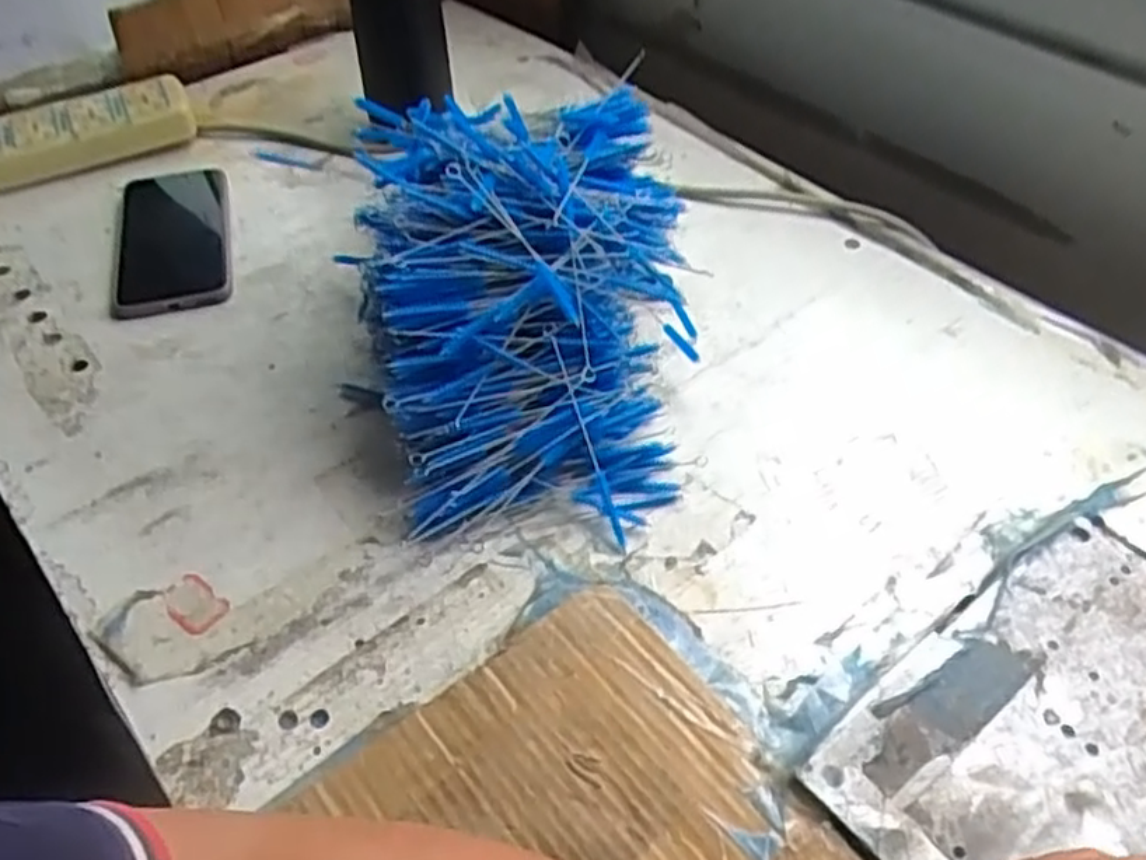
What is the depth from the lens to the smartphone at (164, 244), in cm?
66.9
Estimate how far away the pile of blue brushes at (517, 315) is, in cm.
53.2
